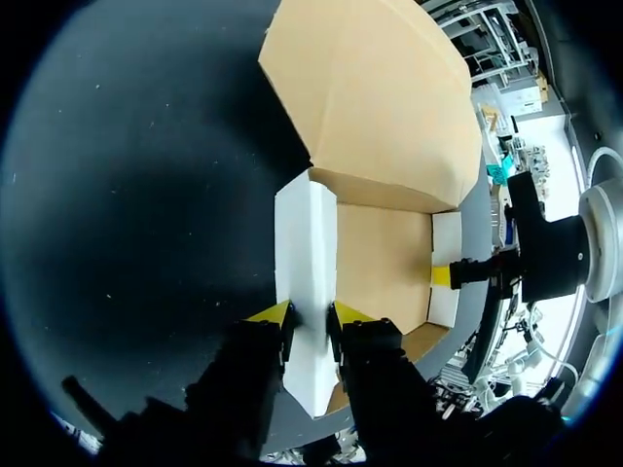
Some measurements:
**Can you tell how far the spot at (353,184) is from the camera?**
Its depth is about 4 in.

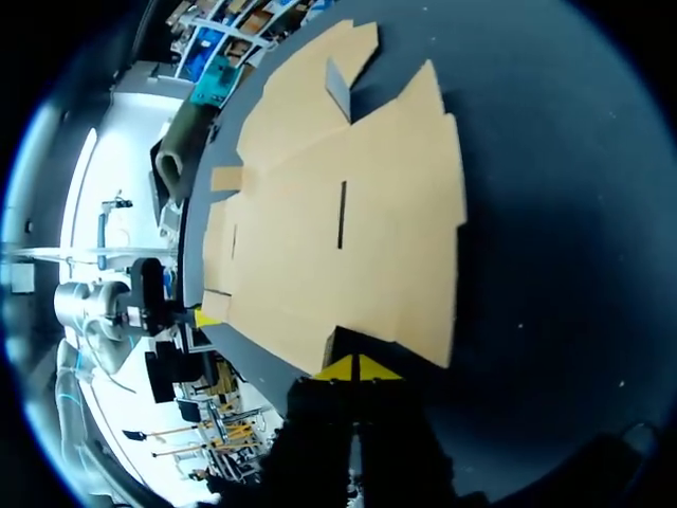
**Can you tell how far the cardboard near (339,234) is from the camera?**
Its depth is about 5 in.

